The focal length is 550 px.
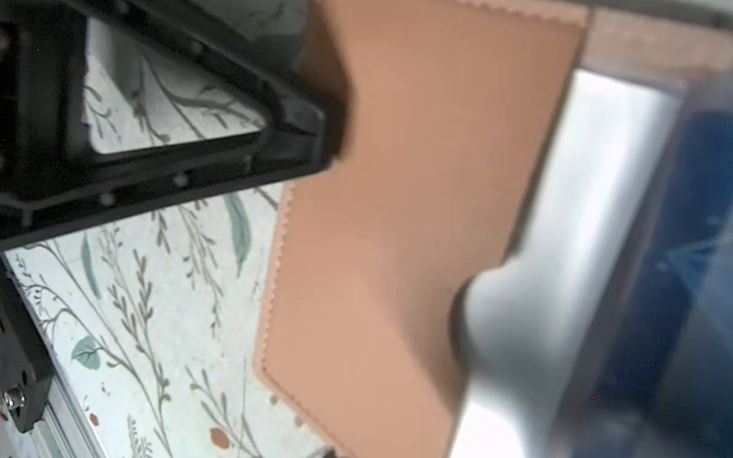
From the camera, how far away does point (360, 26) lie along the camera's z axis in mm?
111

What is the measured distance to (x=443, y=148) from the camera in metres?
0.106

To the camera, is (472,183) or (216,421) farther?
(216,421)

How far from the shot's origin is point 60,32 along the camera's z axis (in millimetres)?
99

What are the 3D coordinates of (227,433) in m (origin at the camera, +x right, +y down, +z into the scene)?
(-0.047, 0.062, 0.182)

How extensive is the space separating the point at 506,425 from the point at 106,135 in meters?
0.155

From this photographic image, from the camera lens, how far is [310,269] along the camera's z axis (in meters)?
0.136

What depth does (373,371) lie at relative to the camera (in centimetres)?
13.0

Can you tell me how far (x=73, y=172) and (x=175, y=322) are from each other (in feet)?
0.294

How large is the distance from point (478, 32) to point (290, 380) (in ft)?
0.319

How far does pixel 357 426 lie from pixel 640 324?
0.235 ft

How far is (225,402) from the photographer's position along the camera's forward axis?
0.586 ft

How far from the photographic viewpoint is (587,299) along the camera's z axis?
9.7 centimetres

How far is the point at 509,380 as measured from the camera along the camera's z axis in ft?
0.360

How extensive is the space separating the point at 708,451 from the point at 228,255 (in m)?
0.117

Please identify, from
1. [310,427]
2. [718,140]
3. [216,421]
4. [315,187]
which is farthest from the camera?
[216,421]

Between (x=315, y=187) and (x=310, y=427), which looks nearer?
(x=315, y=187)

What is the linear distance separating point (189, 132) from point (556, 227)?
10.6 centimetres

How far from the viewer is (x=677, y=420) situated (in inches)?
3.49

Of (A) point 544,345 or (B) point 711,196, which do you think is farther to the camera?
(A) point 544,345

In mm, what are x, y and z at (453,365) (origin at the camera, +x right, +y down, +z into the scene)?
(17, 25, 116)

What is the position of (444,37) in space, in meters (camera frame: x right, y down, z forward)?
(0.014, -0.033, 0.100)

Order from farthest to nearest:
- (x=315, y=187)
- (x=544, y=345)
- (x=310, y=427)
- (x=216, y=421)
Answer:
(x=216, y=421) > (x=310, y=427) > (x=315, y=187) > (x=544, y=345)
